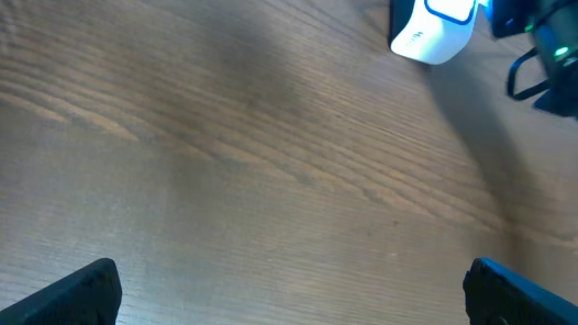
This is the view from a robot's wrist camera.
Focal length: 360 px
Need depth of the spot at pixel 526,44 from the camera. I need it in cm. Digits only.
56.5
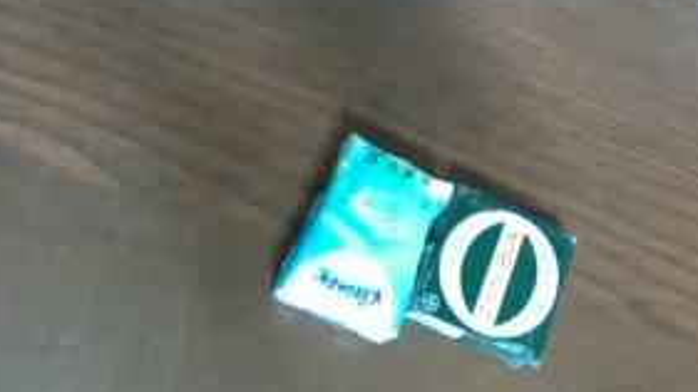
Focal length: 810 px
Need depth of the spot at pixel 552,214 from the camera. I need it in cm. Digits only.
39.0
